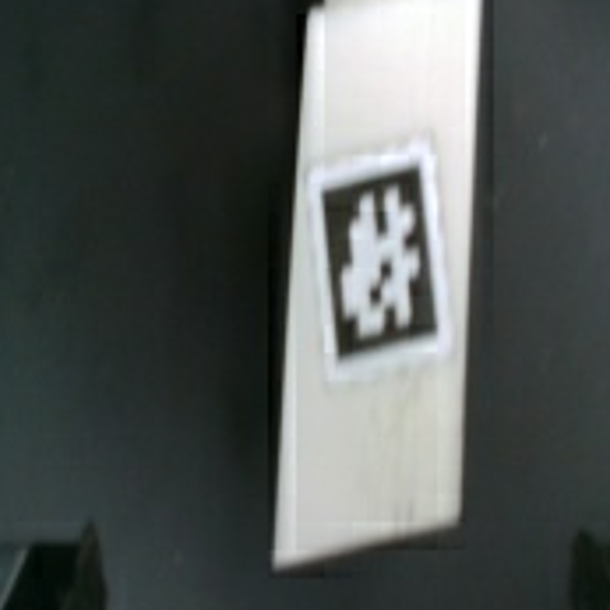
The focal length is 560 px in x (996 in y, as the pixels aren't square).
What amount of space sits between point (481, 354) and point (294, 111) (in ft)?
0.192

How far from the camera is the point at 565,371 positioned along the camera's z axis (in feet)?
0.455

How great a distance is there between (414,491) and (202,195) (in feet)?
0.231

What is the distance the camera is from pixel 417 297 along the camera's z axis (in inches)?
4.17

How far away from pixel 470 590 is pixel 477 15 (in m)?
0.076

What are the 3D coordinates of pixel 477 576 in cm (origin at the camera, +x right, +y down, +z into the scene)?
(4.2, 3.7, 13.6)

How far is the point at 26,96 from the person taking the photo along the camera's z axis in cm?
14.5

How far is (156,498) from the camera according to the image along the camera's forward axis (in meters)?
0.138

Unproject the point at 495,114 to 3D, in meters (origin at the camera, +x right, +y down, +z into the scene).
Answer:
(0.049, -0.027, 0.143)

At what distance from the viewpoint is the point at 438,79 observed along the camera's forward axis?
10.9 cm

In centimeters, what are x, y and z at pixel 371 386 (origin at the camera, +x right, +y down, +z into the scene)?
(1.3, 0.9, 10.5)

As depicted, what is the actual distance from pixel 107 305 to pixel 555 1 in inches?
4.85

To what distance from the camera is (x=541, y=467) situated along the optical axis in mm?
137

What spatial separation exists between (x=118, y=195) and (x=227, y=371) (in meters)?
0.038

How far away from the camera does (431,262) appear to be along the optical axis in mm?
106

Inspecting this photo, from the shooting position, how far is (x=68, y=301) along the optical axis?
142 mm

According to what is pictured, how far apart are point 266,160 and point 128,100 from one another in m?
0.037

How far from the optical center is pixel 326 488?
10.4cm
